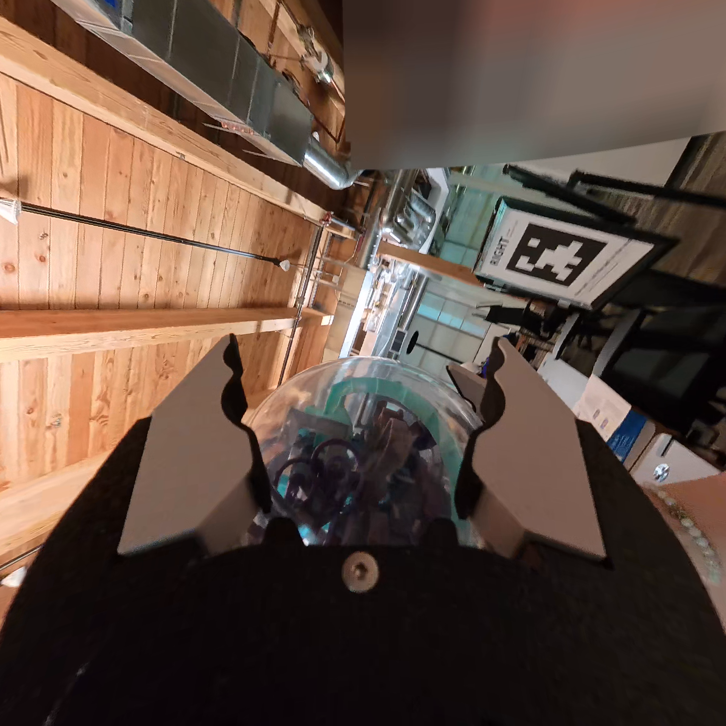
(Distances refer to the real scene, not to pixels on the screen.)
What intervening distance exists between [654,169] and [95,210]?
470.3 centimetres

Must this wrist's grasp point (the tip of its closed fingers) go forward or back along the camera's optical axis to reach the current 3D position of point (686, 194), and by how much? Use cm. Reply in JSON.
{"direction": "forward", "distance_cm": 54.4}

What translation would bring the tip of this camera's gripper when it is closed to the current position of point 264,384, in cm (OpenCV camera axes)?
(-141.5, 32.0, 420.7)

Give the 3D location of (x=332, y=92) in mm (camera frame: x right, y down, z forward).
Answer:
(-323, -2831, 3192)

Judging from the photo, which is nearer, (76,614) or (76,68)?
(76,614)

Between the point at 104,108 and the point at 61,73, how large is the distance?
0.550 ft

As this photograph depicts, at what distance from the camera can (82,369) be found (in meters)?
2.16

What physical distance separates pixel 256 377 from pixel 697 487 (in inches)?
168.23

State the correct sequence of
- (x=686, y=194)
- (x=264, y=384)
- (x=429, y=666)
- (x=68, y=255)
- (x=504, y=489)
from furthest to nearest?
(x=264, y=384)
(x=68, y=255)
(x=686, y=194)
(x=504, y=489)
(x=429, y=666)

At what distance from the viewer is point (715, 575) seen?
135 mm

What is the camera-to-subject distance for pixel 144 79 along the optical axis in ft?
6.01

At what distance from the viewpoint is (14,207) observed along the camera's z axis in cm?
142.3

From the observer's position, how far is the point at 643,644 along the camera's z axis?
0.05 m

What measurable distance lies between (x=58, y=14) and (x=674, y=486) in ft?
8.85

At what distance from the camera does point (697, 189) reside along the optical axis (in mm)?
2447

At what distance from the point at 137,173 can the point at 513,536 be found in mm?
2752

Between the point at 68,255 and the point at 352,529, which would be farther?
the point at 68,255

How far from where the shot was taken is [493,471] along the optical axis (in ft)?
0.23

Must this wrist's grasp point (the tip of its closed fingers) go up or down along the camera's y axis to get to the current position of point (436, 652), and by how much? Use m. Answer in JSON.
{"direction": "down", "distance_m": 0.054}

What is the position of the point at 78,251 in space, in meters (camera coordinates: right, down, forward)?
(-1.750, -0.686, 1.871)

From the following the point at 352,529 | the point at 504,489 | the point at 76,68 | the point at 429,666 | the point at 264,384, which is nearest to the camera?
the point at 429,666

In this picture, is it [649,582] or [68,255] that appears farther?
[68,255]

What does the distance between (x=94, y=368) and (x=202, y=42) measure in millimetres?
2112

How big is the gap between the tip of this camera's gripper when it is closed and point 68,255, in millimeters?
2525

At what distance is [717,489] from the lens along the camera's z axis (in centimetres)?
15.8

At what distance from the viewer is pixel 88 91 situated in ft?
4.49

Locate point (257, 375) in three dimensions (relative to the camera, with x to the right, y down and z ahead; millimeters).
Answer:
(-1423, 166, 4116)
